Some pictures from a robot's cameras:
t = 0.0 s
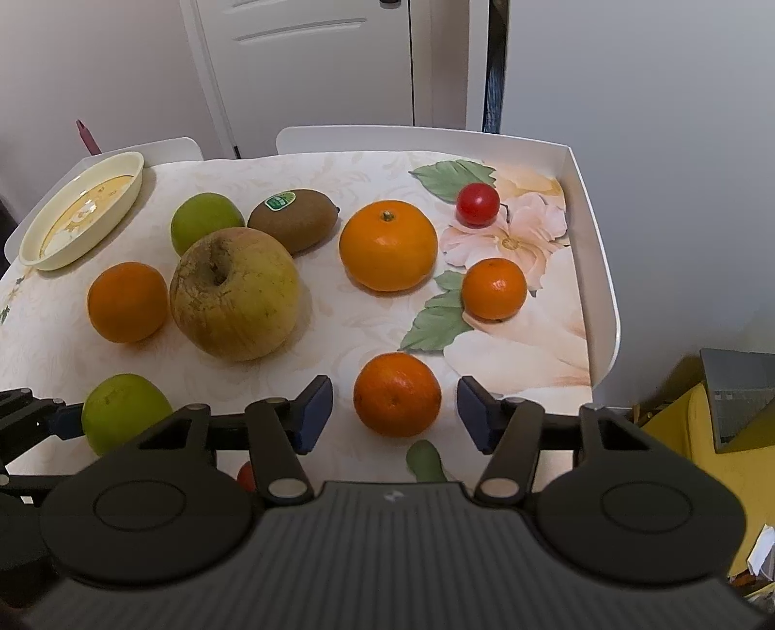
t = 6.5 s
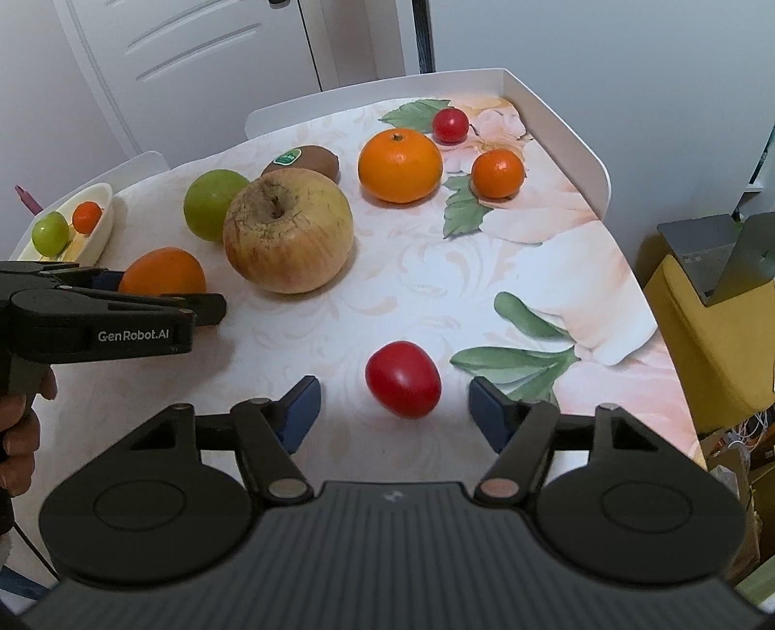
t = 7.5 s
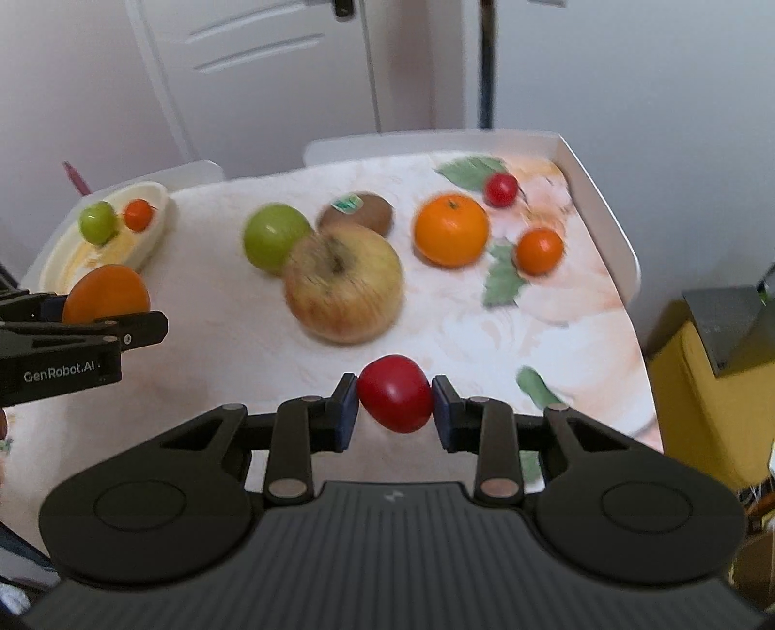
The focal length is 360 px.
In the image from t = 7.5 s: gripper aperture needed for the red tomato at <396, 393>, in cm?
2.7
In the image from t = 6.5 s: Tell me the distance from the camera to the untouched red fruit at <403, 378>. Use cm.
15.2
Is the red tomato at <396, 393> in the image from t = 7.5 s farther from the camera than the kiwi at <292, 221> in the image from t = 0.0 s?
No.
